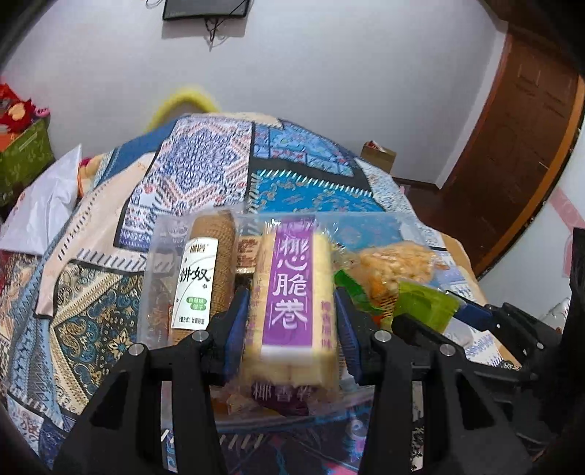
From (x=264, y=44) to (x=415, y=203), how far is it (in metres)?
1.547

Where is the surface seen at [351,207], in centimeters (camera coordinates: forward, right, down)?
(33.8, 9.0, -4.4)

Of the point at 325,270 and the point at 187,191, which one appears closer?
the point at 325,270

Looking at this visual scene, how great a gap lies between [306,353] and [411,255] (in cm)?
14.0

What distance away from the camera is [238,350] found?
0.080m

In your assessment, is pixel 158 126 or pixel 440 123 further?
pixel 440 123

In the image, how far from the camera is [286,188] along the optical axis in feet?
1.069

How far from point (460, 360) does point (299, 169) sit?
0.344 metres

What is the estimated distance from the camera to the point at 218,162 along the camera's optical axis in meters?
0.321

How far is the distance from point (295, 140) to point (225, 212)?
0.305m

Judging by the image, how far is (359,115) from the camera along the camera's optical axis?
1198 mm

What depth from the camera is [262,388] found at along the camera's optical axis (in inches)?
2.99

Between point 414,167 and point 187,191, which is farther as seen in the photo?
point 414,167

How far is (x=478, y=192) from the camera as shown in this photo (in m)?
1.384

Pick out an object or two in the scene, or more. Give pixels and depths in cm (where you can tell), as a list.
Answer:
- white label (203, 281): 12.0 cm
- wooden door (512, 157)
- purple label (291, 292): 10.3 cm
- patterned blue quilt (205, 172): 30.9 cm
- white pillow (48, 208)

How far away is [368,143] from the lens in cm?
115.2

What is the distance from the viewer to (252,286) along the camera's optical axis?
0.111m

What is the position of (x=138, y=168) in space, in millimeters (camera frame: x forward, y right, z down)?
(286, -247, -108)
